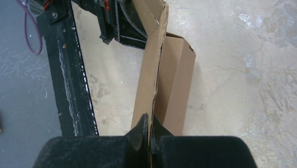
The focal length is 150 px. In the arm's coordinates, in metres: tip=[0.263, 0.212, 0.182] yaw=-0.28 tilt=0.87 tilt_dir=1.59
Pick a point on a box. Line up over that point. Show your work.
Box: at (175, 80)
Going straight down, the gripper lands at: (160, 107)
Gap right in the picture ≈ 0.017 m
Gap up in the picture ≈ 0.033 m
Picture right, in the arm's axes = (cos(yaw), sin(yaw)) = (cos(-0.28), sin(-0.28)) = (0.961, -0.276)
Picture up, in the arm's axes = (-sin(yaw), cos(yaw)) = (0.276, 0.961)
Move = gap right × picture right + gap up × picture up = 0.017 × (0.961, -0.276) + 0.033 × (0.276, 0.961) = (0.025, 0.027) m
Goal = tip + move = (0.263, 0.212) + (0.025, 0.027) = (0.288, 0.239) m
Distance to move = √(0.025² + 0.027²) = 0.037 m
Lined up before moving (within 0.02 m)? 0.037 ≥ 0.02, so no
